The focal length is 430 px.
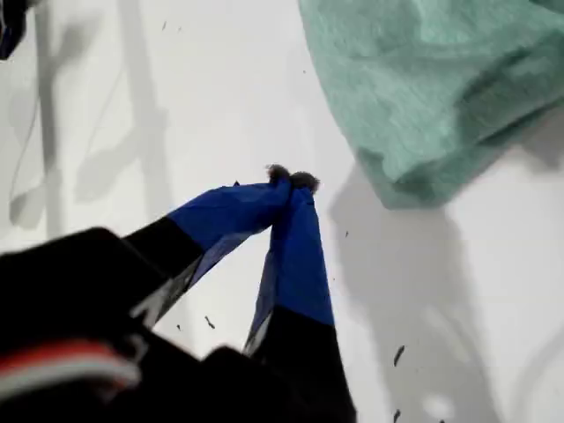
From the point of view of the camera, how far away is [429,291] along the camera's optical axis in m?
0.241

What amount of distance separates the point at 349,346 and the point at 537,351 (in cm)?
9.9

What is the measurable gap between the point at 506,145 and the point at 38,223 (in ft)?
1.339

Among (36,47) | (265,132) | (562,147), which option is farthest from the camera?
(36,47)

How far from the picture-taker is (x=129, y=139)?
357 mm

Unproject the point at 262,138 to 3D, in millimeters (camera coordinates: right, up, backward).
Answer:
(-12, 50, -293)

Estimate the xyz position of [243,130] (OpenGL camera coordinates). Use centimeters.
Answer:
(-2.5, 5.6, -30.0)

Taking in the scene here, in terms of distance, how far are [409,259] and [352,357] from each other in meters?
0.071

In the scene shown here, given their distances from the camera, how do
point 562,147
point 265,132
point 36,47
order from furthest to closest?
point 36,47 > point 265,132 > point 562,147

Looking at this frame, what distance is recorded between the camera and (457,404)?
235 mm

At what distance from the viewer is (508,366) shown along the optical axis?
221mm

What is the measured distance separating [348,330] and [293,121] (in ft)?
0.448

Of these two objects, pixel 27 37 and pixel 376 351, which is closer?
pixel 376 351

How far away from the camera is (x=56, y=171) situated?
0.408 m

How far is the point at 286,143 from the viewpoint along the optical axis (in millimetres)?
284

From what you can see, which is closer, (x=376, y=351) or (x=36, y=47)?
(x=376, y=351)

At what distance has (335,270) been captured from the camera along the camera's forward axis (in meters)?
0.269

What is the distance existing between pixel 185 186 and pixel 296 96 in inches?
4.36

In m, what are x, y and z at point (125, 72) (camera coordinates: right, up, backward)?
(-0.126, 0.114, -0.357)

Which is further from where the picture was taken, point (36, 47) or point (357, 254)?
point (36, 47)

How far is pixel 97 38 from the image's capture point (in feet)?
1.222

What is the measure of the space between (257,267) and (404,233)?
0.341 feet

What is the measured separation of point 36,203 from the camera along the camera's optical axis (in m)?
0.426
